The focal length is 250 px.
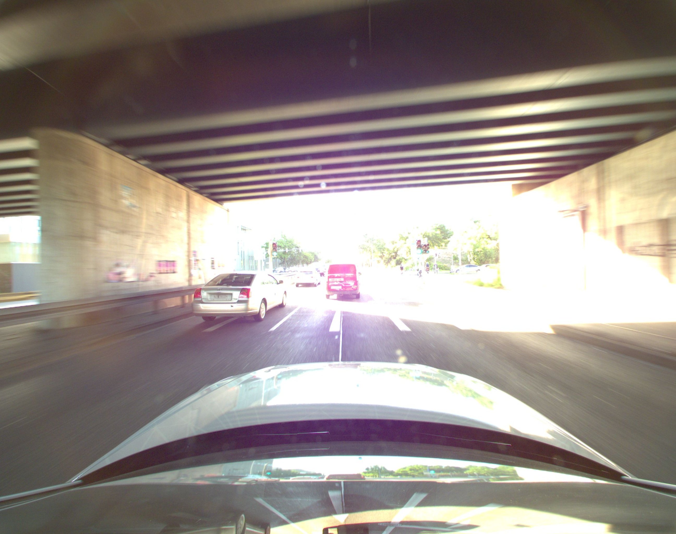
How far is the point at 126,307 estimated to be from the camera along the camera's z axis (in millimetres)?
7361

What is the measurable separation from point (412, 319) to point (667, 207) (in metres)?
7.14

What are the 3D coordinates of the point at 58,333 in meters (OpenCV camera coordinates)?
(-5.87, 1.40, 5.23)

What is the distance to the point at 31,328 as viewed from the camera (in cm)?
608

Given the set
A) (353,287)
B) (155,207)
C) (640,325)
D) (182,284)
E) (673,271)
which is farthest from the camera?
(353,287)

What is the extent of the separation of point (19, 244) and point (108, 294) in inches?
986

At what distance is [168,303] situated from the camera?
9196mm

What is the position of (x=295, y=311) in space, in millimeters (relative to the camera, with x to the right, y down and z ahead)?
(-1703, 1616, 9050)

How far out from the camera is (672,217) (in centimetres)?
648

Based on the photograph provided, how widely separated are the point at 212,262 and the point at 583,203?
15.3m

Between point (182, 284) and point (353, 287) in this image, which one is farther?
point (353, 287)

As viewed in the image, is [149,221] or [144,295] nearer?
[144,295]

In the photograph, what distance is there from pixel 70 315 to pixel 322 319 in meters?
5.51

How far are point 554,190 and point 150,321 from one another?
48.1 feet

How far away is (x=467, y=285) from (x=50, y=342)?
58.4 feet

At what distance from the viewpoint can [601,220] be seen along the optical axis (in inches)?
327

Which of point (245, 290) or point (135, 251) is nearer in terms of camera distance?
point (245, 290)

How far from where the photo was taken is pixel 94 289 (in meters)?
6.48

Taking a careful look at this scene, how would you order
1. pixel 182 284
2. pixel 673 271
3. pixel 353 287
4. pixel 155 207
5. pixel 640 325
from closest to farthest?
pixel 640 325
pixel 673 271
pixel 155 207
pixel 182 284
pixel 353 287

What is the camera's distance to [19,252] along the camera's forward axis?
21.0m

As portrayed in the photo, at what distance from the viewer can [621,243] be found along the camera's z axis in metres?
7.68

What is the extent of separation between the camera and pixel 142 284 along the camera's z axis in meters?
8.04

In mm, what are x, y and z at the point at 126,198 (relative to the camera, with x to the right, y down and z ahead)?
(-6456, -1970, 7559)
